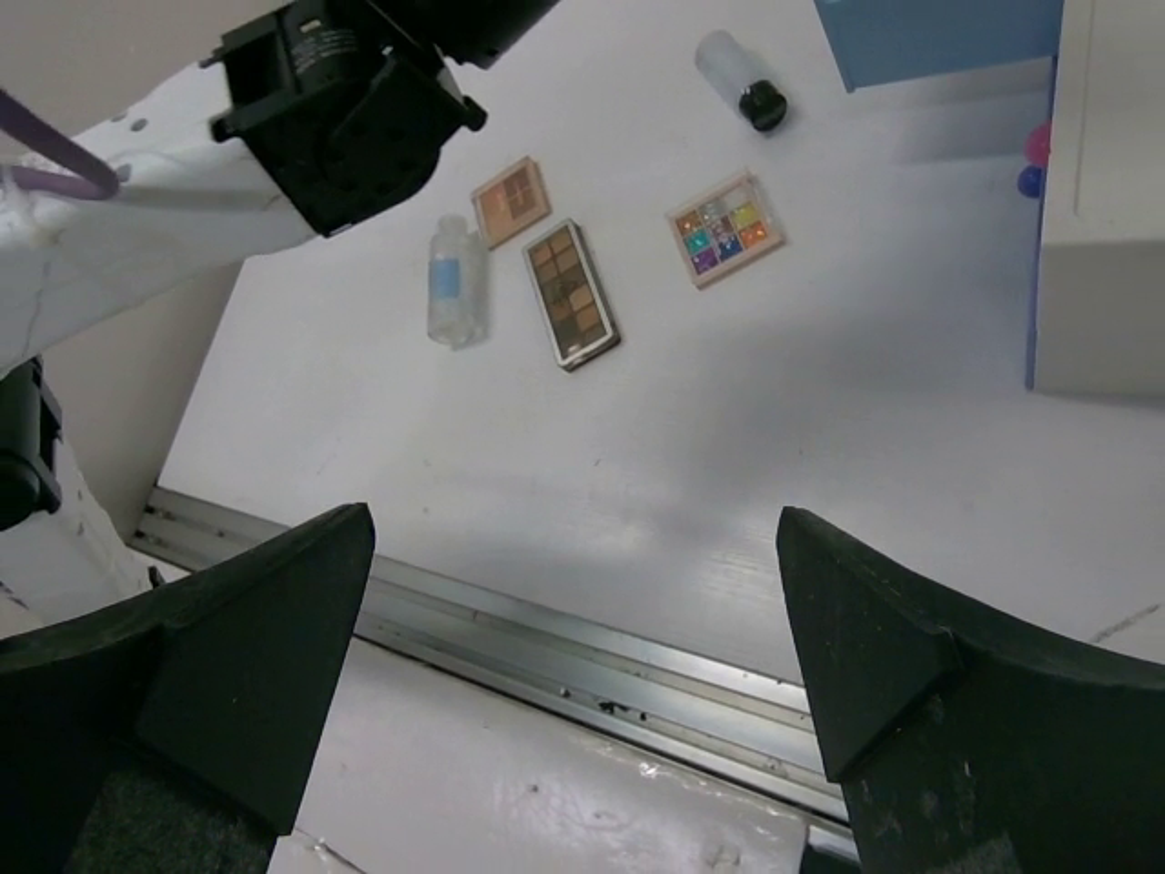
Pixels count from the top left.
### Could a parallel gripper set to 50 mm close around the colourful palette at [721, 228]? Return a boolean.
False

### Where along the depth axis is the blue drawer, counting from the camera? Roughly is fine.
Roughly 382 mm from the viewpoint.

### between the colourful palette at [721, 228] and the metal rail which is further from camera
I'd go with the colourful palette.

